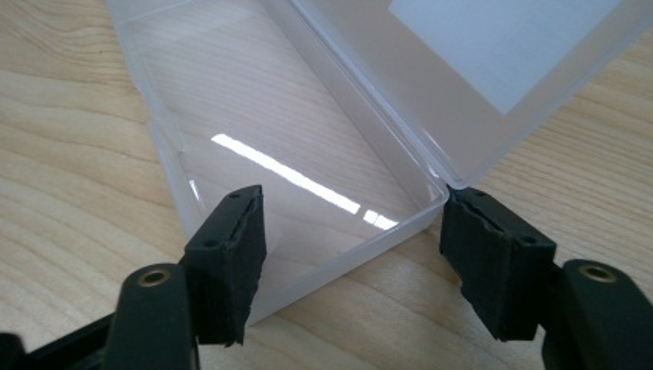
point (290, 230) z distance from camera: 113 millimetres
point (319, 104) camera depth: 139 millimetres
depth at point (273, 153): 128 millimetres
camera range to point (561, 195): 115 millimetres
